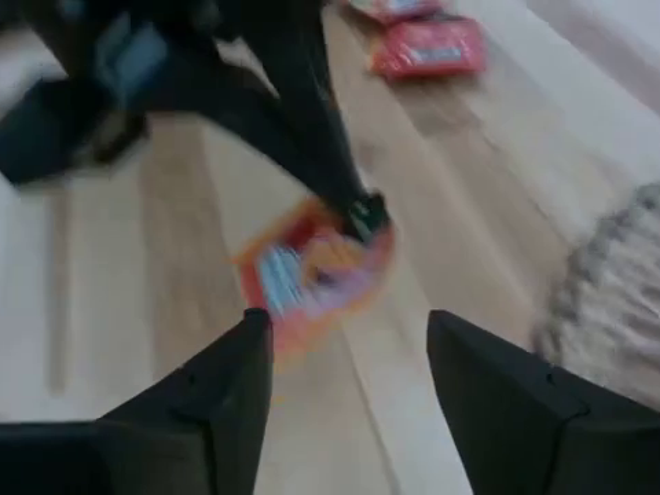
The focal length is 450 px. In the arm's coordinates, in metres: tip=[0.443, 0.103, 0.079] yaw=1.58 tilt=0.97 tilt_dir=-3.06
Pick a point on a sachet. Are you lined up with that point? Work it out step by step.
Sachet: pixel (315, 275)
Going straight down, the gripper lands at: (355, 421)
Gap right in the picture: about -0.011 m
Gap up in the picture: about 0.032 m
Picture right, in the arm's axes = (cos(yaw), sin(yaw)) = (cos(1.58), sin(1.58)) = (-0.009, 1.000)
Picture up, in the arm's axes = (-sin(yaw), cos(yaw)) = (-1.000, -0.009)
Move = gap right * picture right + gap up * picture up = -0.011 * (-0.009, 1.000) + 0.032 * (-1.000, -0.009) = (-0.032, -0.011) m
Goal = tip + move = (0.443, 0.103) + (-0.032, -0.011) = (0.411, 0.092) m
Length of the move = sqrt((-0.032)^2 + (-0.011)^2) = 0.034 m
Lined up (within 0.02 m)? 0.034 >= 0.02, so no
